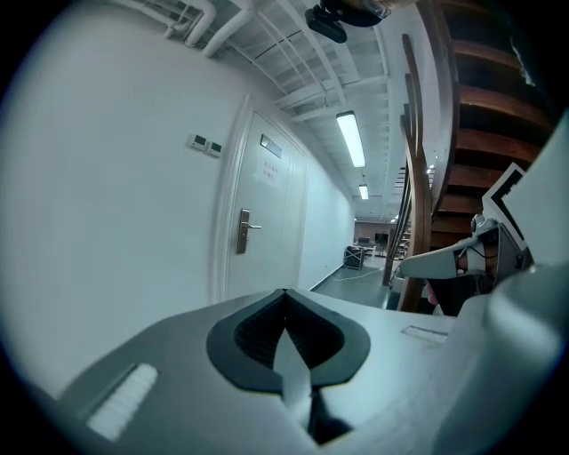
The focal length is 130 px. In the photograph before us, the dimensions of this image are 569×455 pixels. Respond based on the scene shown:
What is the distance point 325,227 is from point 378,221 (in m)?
3.083

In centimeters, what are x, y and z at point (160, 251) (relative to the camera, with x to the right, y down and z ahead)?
(-61.9, 13.1, 52.4)

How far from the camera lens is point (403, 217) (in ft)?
4.899

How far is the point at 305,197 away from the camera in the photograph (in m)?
1.633

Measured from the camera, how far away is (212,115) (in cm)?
65.5

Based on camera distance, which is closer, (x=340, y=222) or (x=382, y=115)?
(x=382, y=115)

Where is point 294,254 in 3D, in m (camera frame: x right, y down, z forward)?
(0.118, 0.347, 1.537)

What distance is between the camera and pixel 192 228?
662 millimetres

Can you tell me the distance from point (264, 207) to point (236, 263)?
1.642ft

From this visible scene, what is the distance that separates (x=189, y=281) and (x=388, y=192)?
432.9cm

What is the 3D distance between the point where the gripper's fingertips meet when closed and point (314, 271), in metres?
2.085

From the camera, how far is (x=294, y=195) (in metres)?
1.464

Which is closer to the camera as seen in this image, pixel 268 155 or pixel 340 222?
pixel 268 155

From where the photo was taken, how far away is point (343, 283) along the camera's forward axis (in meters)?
2.465

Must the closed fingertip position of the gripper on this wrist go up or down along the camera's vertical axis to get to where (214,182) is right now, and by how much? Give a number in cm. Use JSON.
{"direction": "up", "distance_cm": 31.2}

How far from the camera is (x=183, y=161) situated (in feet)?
1.912

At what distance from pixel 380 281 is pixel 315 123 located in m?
3.405

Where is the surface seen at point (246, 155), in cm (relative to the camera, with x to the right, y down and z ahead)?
(-28.3, -51.7, 92.2)

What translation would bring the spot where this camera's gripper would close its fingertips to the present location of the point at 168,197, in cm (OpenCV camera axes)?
(-59.2, -19.0, 43.7)

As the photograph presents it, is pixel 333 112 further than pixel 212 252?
Yes

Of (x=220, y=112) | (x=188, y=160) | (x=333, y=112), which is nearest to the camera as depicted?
(x=188, y=160)

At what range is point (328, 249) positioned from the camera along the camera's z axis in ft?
8.166

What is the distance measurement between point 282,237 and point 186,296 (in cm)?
94.3

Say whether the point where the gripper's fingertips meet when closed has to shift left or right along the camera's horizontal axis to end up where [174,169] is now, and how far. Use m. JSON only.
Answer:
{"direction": "left", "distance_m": 0.576}

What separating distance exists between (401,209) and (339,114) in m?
1.525

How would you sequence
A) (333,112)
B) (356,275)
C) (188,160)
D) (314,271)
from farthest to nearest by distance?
(356,275)
(314,271)
(333,112)
(188,160)

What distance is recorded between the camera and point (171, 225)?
56.8 centimetres
